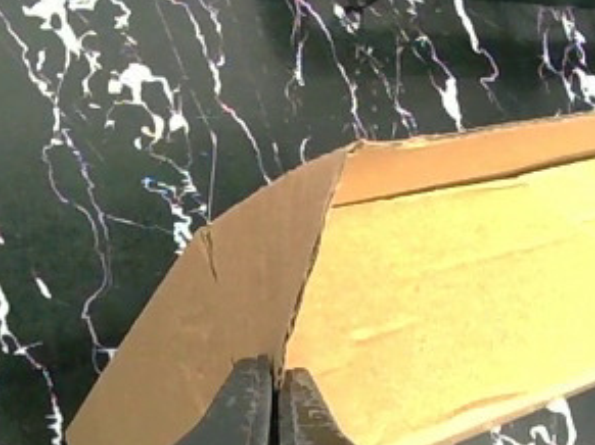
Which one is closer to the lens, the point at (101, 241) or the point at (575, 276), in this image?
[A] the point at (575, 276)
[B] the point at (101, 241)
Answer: A
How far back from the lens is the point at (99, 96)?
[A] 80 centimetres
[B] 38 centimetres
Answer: B
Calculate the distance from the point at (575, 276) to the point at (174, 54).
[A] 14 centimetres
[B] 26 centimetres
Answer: B
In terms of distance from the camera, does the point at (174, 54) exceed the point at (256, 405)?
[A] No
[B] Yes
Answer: B
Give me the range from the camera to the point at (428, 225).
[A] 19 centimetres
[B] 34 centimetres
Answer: A
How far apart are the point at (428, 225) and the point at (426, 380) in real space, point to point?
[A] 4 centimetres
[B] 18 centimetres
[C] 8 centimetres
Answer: A
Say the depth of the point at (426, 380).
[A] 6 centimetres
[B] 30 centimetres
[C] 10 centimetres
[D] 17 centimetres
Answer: D
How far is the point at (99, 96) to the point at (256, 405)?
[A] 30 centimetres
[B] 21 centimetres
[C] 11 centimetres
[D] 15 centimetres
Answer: A
